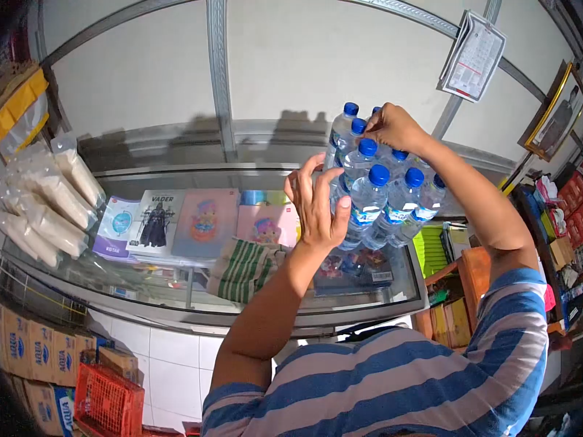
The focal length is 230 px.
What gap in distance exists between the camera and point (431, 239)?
1420 mm

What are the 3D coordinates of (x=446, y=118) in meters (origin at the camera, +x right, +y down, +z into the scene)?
(0.884, -0.567, 0.959)

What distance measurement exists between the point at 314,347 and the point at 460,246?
1404 mm

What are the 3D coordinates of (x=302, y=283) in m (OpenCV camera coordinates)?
(0.017, 0.106, 0.354)

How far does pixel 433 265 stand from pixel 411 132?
4.373ft

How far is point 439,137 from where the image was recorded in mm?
1075

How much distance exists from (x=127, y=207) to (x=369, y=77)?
132.6 centimetres

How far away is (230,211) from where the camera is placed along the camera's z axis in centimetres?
60.0

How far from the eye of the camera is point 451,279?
113.5cm

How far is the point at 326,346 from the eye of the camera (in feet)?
1.062

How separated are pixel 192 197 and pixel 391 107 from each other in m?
0.558

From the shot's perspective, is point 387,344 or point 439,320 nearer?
point 387,344

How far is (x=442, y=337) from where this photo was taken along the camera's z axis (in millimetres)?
1003

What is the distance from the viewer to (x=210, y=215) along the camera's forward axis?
58.5cm

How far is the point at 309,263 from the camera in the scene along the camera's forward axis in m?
0.351

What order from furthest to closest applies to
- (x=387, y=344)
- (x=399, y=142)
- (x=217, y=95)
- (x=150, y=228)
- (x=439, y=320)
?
(x=439, y=320) > (x=217, y=95) > (x=150, y=228) > (x=399, y=142) > (x=387, y=344)

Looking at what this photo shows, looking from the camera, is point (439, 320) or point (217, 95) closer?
point (217, 95)

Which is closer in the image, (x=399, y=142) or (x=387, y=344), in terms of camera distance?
(x=387, y=344)

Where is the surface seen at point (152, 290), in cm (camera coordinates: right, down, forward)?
(-93.6, 48.8, 124.3)

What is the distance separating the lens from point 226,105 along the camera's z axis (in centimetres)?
97.6

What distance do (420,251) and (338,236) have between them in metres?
1.347

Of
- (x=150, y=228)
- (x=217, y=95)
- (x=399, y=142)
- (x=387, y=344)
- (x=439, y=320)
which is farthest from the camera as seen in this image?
(x=439, y=320)

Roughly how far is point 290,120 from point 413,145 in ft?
2.911
